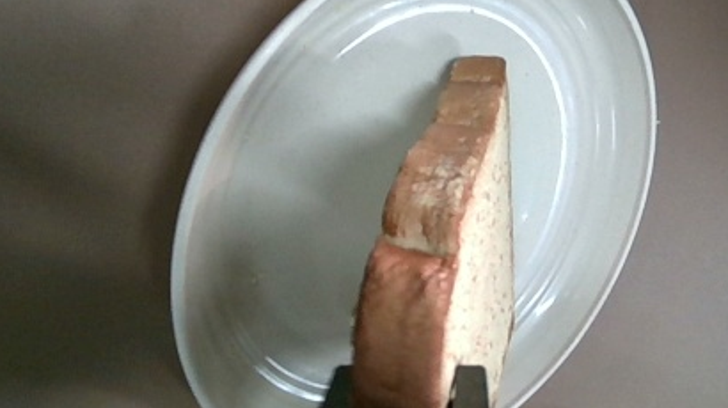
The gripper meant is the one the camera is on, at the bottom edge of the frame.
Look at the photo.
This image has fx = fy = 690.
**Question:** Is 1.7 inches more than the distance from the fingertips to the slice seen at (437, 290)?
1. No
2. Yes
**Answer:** 1

